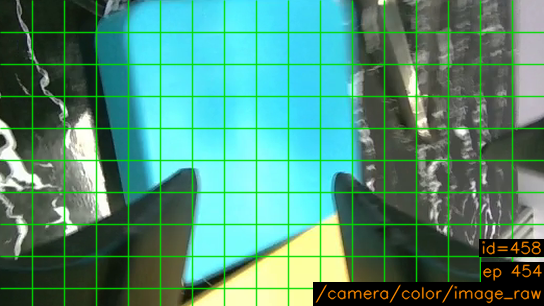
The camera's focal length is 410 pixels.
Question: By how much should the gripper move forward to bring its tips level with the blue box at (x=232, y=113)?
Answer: 100 millimeters.

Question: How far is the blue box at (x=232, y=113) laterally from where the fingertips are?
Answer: 24 millimeters left.

